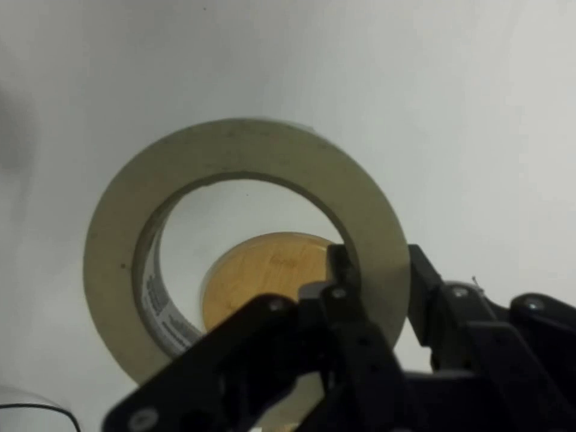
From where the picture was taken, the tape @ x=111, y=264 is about 6 inches away.
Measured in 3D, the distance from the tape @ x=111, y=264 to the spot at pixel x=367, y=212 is 3 inches.
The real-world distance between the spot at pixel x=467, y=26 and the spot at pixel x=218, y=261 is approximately 10 inches.
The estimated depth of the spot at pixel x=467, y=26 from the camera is 12 inches.
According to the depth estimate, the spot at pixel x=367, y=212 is 6 inches from the camera.
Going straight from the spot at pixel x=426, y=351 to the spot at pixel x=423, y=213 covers 6 inches.
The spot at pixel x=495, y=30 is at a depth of 12 inches.
